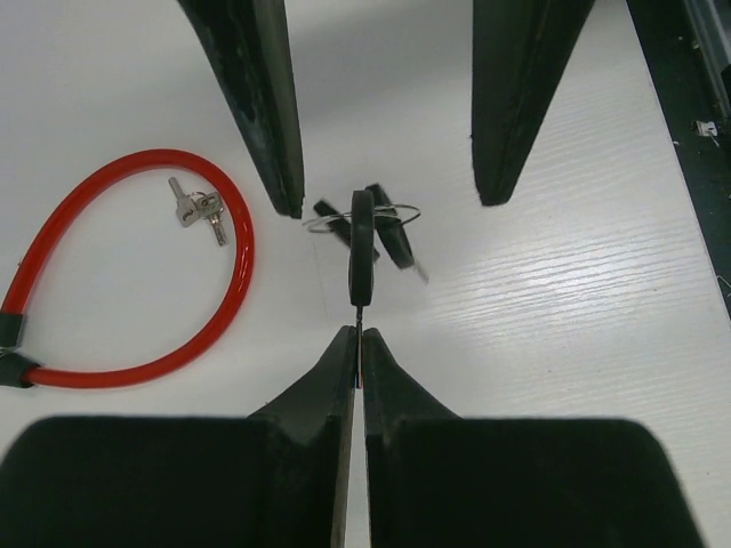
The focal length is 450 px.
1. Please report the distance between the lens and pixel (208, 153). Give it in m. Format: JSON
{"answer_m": 0.334}
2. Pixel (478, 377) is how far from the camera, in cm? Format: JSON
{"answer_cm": 27.9}
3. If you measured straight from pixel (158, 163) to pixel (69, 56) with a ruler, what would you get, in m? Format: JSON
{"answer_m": 0.143}
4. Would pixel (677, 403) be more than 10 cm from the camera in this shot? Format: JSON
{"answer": true}
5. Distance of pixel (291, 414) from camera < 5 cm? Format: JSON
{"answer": false}
